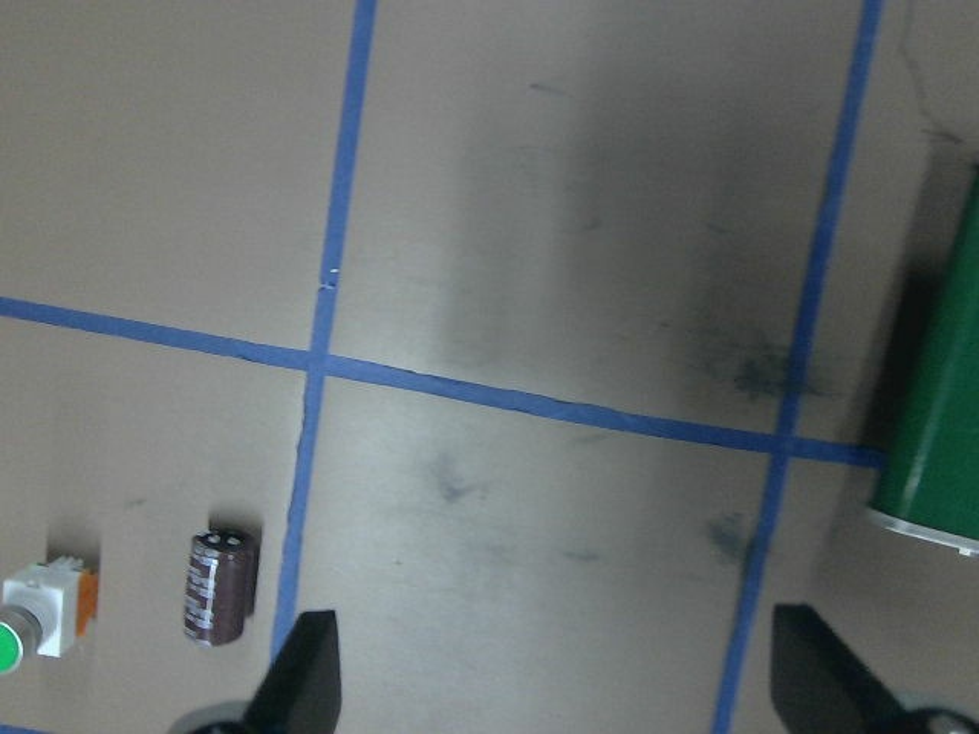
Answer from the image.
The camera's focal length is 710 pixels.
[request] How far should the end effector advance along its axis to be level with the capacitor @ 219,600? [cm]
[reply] around 18.6 cm
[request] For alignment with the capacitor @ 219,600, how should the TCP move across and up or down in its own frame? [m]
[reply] left 0.150 m, down 0.078 m
